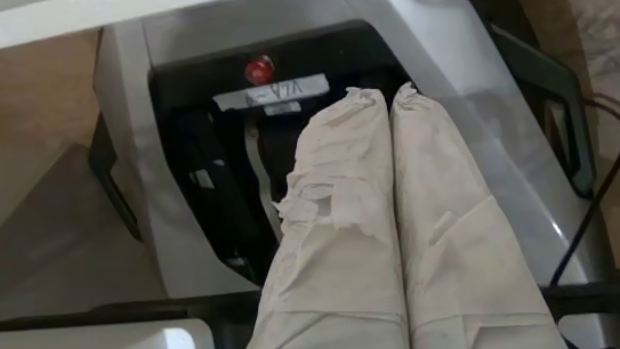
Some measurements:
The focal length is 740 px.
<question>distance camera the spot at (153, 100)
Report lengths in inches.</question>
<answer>30.0 in</answer>
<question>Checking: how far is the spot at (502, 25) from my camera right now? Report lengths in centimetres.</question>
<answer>67.3 cm</answer>
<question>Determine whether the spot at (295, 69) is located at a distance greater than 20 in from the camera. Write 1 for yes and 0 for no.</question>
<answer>1</answer>
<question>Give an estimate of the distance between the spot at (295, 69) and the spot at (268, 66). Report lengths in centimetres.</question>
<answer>2.5 cm</answer>
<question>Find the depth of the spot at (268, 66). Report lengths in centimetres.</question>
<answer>70.2 cm</answer>
